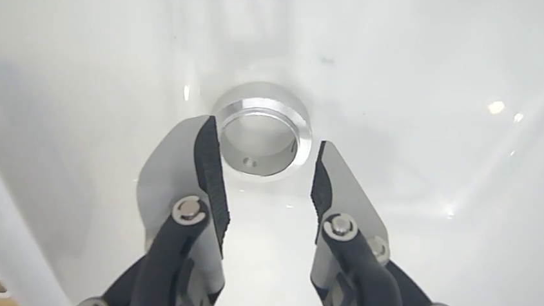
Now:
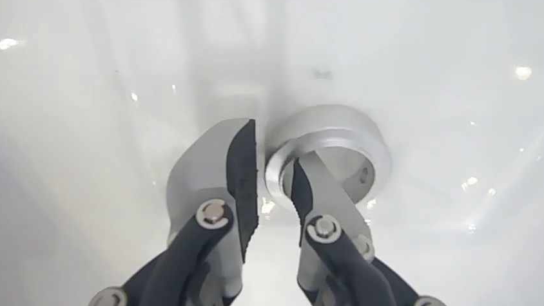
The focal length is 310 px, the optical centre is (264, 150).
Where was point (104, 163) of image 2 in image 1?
[134, 116]
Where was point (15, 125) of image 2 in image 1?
[63, 71]
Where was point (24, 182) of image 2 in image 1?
[57, 126]
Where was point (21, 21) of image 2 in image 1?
out of view
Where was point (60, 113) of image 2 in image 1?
[106, 65]
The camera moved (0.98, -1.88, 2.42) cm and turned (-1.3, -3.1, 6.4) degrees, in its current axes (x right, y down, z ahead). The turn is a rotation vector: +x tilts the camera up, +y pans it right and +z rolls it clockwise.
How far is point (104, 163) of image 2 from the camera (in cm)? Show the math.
Match in image 1: (134, 116)
Lens distortion: small
Without the rotation = (134, 116) rotated by (1.3, 3.1, -6.4) degrees = (150, 123)
Shift in x = 150 - 104 = 46 px
Pixels from centre = 150 - 264 = -114 px
Depth = (focal length · move right - pixels from centre · move ahead) / shift = (310 · 0.98 - (-114) · 2.42) / 46 = (303.8 - (-275.88)) / 46 = 579.68 / 46 = 12.6 cm
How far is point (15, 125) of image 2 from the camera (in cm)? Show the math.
Match in image 1: (63, 71)
Lens distortion: too large to triangulate
Depth by eye ≈ 11.4 cm
